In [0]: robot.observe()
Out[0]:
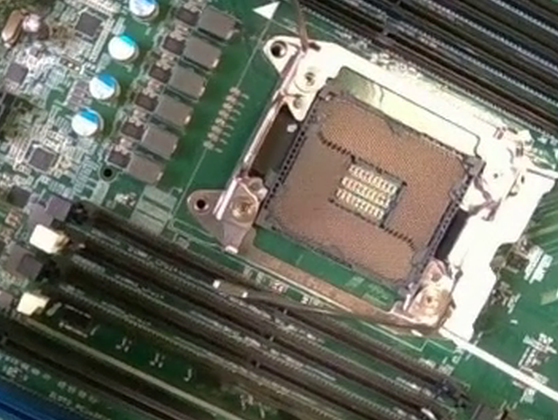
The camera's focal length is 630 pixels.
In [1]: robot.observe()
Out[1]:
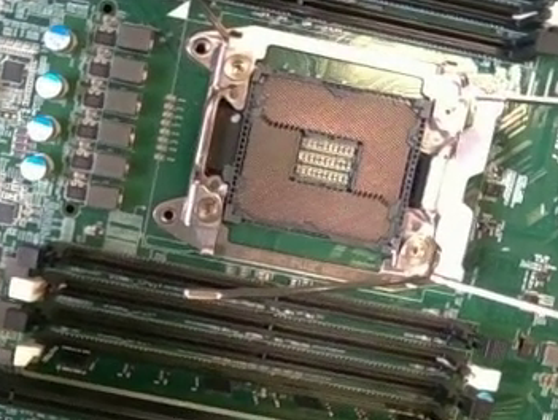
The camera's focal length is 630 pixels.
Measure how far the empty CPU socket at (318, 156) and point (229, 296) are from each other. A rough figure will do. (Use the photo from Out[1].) About 6 cm
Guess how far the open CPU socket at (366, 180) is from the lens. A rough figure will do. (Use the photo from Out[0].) About 21 cm
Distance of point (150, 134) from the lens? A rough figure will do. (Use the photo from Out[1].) About 20 cm
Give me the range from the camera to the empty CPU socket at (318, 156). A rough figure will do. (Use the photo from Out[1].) About 21 cm
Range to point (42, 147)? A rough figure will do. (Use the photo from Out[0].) About 20 cm
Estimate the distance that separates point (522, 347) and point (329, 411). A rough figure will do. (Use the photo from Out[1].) About 7 cm
